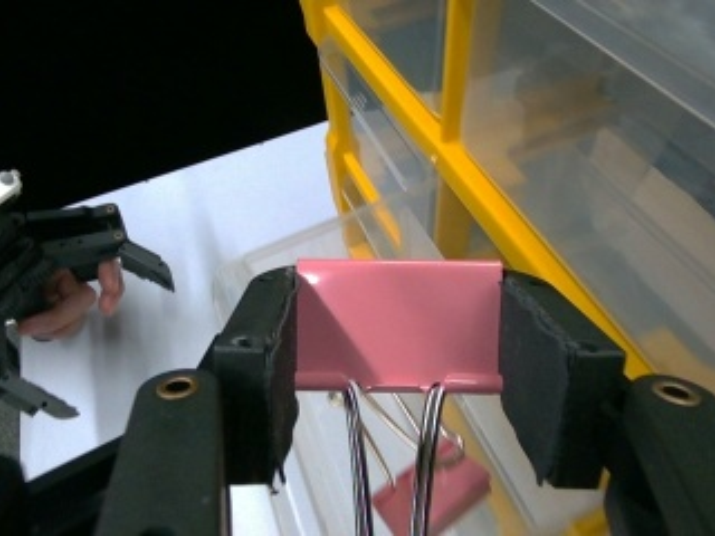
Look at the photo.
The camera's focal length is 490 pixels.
Which lies at a shorter distance from the camera: the spot at pixel (99,374) or the spot at pixel (418,318)?
Options: the spot at pixel (99,374) | the spot at pixel (418,318)
the spot at pixel (418,318)
closer to camera: the spot at pixel (278,112) or the spot at pixel (539,255)?
Options: the spot at pixel (539,255) | the spot at pixel (278,112)
the spot at pixel (539,255)
Now find how far the spot at pixel (298,190) is from the spot at pixel (564,398).
Options: 0.22m | 0.43m | 0.85m
0.43m
Estimate depth: the spot at pixel (298,190).
Options: 0.48m | 0.26m | 0.14m
0.48m
How far away from the viewer does the spot at pixel (92,436) sit?
Options: 0.16m | 0.07m | 0.35m
0.35m
